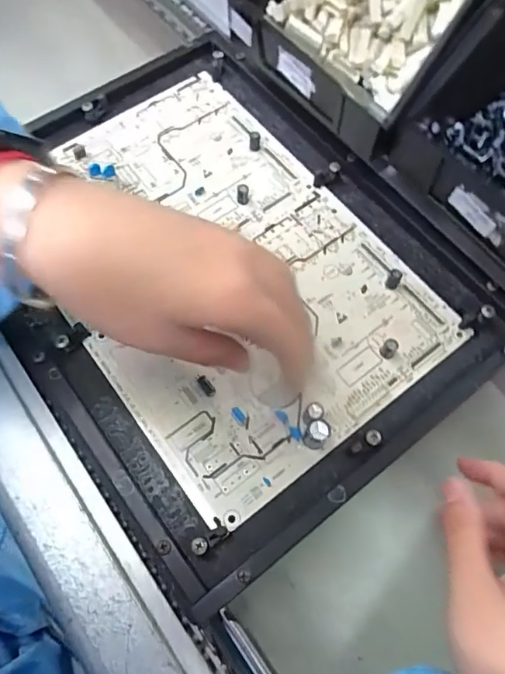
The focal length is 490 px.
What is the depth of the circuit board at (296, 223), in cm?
32.1
